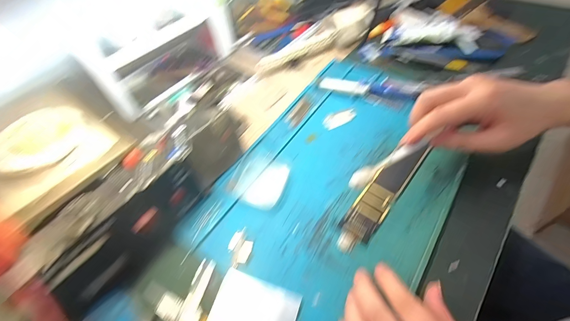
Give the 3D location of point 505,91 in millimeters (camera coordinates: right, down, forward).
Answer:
(214, -67, 273)

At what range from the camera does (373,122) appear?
0.403 metres

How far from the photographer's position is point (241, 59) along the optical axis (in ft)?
1.691

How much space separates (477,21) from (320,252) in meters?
0.508

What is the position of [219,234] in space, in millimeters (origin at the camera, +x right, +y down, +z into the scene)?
(-73, 84, 316)

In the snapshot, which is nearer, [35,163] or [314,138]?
[35,163]

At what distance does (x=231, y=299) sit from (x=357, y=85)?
331 mm

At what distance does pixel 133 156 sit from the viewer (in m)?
0.280

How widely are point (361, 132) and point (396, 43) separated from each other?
0.217m

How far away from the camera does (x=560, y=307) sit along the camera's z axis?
1.402 ft

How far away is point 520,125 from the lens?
274mm

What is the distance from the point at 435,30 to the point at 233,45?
35.8cm

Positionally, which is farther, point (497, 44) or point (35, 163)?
point (497, 44)

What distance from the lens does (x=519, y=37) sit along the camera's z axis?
483 mm

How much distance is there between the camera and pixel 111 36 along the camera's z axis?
0.437 meters

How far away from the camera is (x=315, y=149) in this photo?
379 millimetres

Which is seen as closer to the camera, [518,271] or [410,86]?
[410,86]

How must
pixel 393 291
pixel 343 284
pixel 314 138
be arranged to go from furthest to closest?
1. pixel 314 138
2. pixel 343 284
3. pixel 393 291

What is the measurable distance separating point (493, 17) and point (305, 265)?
1.804 ft

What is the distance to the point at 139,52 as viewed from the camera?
444 millimetres

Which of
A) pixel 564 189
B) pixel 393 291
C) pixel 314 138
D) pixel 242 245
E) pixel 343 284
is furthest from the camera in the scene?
pixel 564 189

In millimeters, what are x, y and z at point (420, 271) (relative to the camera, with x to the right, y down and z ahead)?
(133, 109, 276)

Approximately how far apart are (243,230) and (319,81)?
26.2cm
